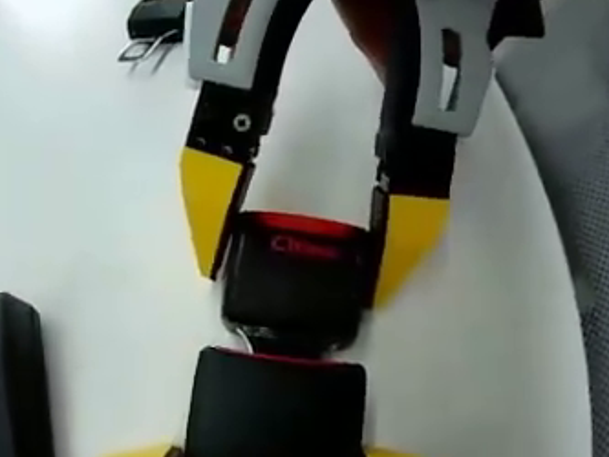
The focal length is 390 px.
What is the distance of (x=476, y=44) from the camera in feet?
0.354

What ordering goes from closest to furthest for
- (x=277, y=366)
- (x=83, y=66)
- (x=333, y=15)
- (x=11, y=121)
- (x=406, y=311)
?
(x=277, y=366) → (x=406, y=311) → (x=11, y=121) → (x=83, y=66) → (x=333, y=15)

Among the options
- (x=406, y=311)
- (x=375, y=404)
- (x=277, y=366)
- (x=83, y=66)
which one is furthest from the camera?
(x=83, y=66)

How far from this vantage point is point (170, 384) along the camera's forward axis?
12.4 centimetres

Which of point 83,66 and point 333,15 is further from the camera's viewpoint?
point 333,15

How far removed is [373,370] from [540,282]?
0.313 ft

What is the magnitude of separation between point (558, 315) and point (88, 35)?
0.361 meters

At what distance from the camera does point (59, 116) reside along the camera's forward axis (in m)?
0.194

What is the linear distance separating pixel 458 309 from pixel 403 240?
0.047 meters

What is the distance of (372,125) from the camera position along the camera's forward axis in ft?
0.660

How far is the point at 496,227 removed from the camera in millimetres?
173

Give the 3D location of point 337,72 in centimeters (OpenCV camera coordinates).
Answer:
(2.2, -9.6, 22.5)

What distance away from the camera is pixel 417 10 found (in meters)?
0.105

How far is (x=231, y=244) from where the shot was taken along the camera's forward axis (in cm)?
13.5

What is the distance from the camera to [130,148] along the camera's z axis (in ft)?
0.593

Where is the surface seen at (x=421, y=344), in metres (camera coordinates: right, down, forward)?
(0.046, 0.044, 0.140)

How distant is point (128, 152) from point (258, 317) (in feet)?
0.377

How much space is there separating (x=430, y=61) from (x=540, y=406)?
13.9cm

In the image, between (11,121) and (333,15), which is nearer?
(11,121)

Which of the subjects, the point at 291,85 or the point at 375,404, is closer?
the point at 375,404

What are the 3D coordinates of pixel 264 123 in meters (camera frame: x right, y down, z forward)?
(-0.013, -0.034, 0.123)

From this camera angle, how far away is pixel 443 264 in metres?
0.160

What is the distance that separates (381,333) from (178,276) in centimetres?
8.2
